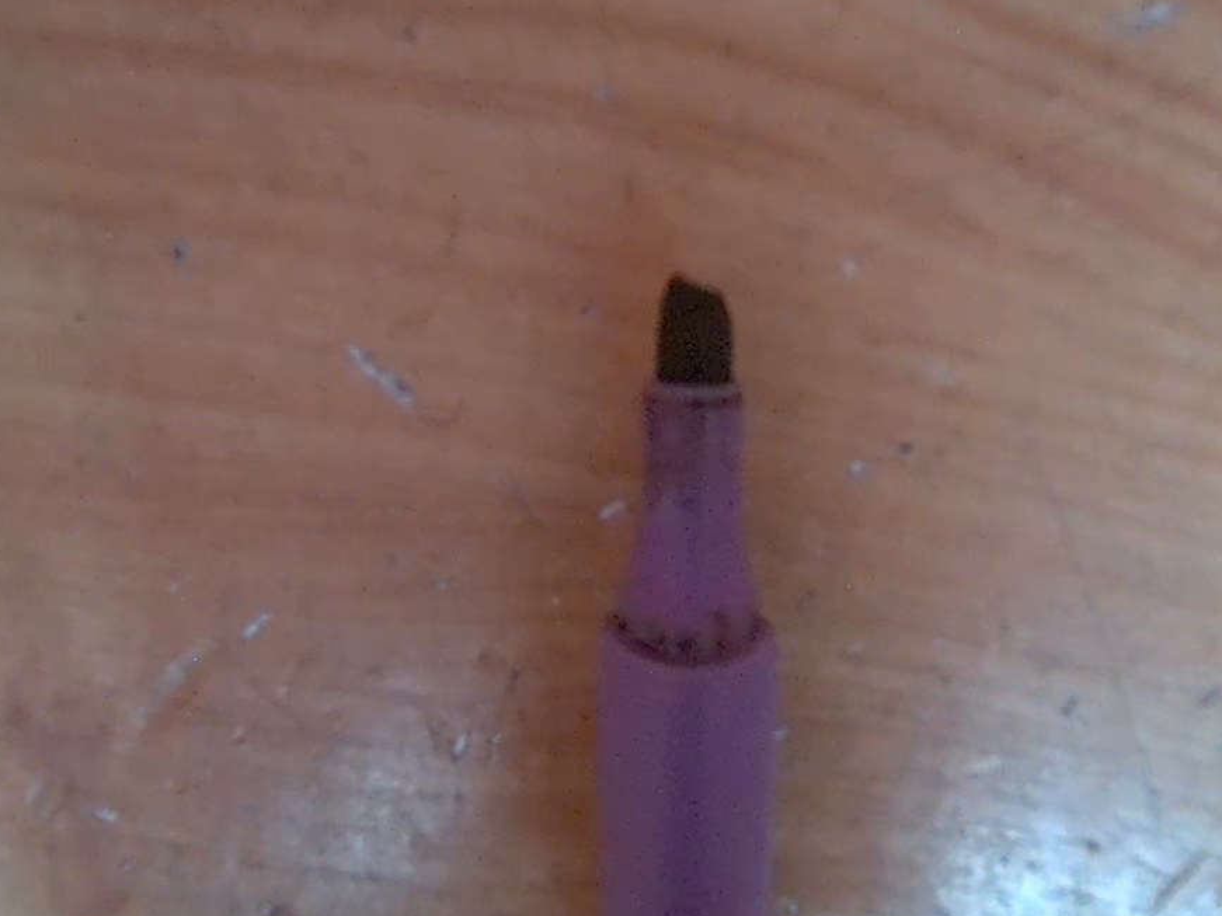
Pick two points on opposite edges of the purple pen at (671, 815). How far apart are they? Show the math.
Real size ≈ 1.5 cm
Endpoints: (602, 814), (769, 818)
Size in pixels = √((769 − 602)² + (818 − 814)²) = 167 px
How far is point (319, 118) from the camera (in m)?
0.077
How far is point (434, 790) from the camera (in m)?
0.092
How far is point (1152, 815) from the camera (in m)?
0.089
